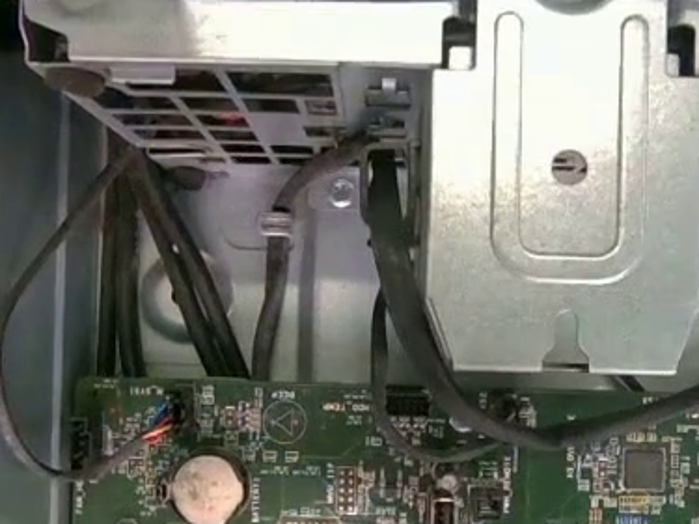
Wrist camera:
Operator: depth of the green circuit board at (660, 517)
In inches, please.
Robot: 8.0 inches.
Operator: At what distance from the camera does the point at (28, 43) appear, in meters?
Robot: 0.140 meters.
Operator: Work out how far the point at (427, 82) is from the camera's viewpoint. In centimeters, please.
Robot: 13.7 centimeters.
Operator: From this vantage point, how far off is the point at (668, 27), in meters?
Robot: 0.134 meters.
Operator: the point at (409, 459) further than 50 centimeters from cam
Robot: No.
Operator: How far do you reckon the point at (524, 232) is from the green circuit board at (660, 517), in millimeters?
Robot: 123 millimeters.
